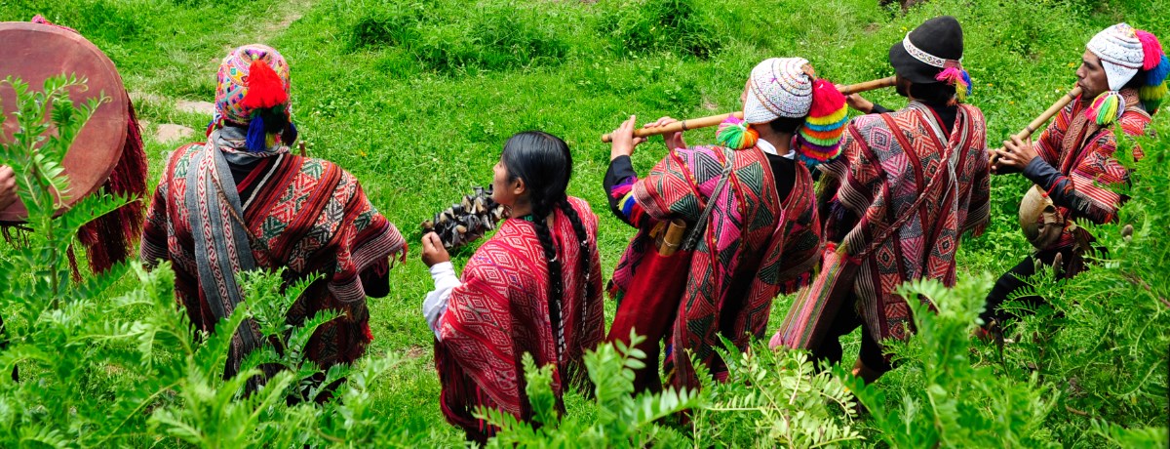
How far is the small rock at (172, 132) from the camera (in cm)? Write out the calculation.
Edge pixels: (155, 134), (194, 132)
True size ~ 27.9 cm
Size in the image = sqrt((194 - 155)**2 + (134 - 132)**2) = 39 px
Focal length ~ 930 px
Distance = focal length * true size / size in the image = 930 * 27.9 / 39 = 665.3 cm
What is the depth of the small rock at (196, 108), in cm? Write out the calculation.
Edge pixels: (175, 105), (213, 108)
True size ~ 30.2 cm
Size in the image = sqrt((213 - 175)**2 + (108 - 105)**2) = 38 px
Distance = focal length * true size / size in the image = 930 * 30.2 / 38 = 739.1 cm
